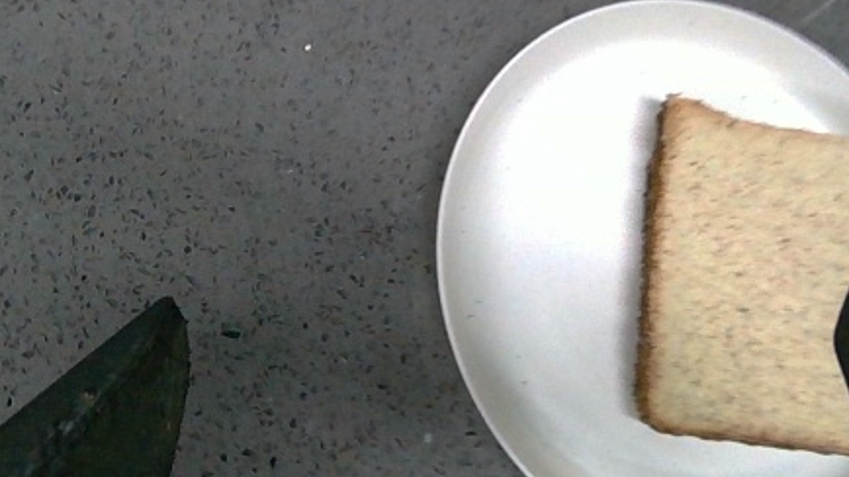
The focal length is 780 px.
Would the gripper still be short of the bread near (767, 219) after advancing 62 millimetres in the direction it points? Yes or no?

Yes

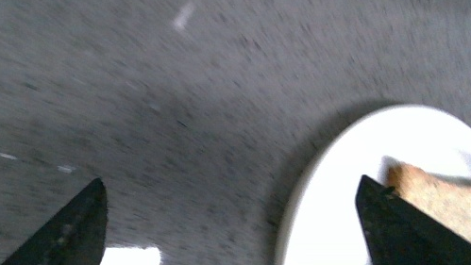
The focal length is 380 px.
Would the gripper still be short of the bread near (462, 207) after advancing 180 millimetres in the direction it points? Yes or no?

No

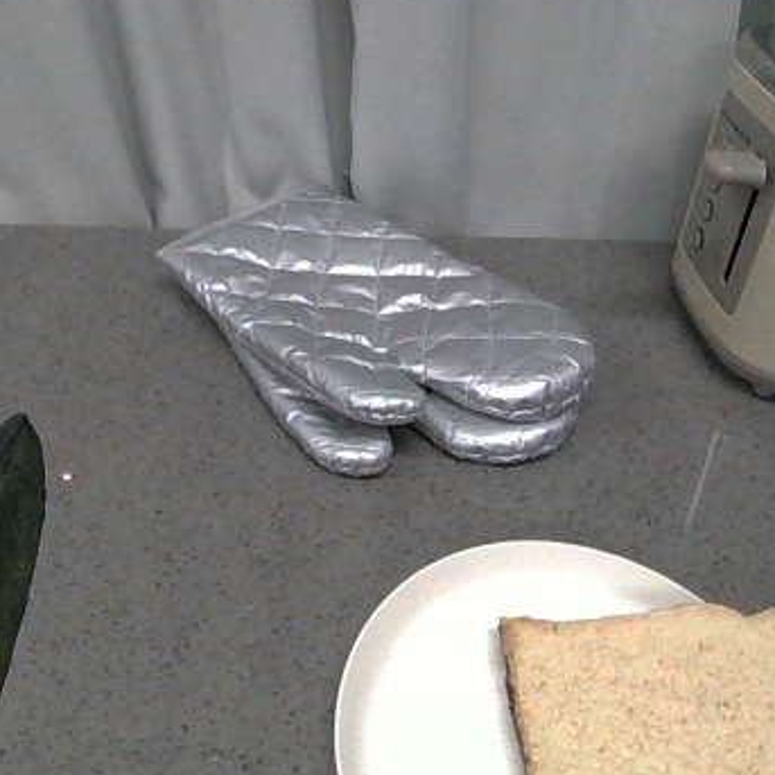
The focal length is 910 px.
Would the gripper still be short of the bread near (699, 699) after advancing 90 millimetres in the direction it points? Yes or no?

Yes

